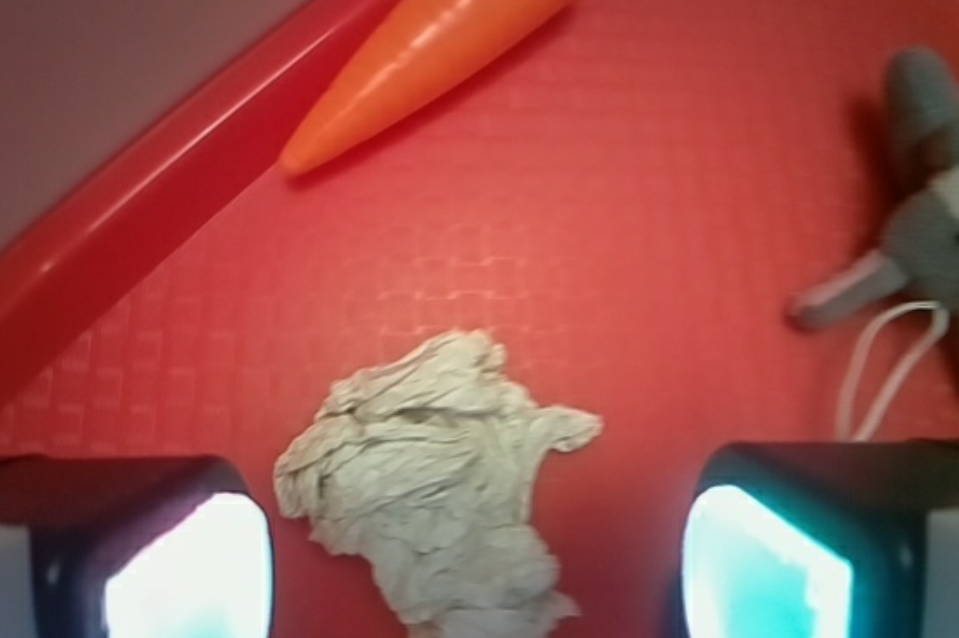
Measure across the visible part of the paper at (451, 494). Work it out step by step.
Actual span ≈ 5.4 cm
Edges: (326, 400), (557, 573)
Apparent span = √((557 − 326)² + (573 − 400)²) = 289 px
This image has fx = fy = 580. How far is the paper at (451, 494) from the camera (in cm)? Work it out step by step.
Distance = focal length × actual span ÷ apparent span = 580 × 5.4 ÷ 289 = 10.8 cm
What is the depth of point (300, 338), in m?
0.129
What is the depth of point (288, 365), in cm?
12.8
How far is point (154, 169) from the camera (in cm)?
12.4
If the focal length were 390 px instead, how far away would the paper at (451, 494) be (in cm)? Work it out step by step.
Distance = focal length × actual span ÷ apparent span = 390 × 5.4 ÷ 289 = 7.3 cm
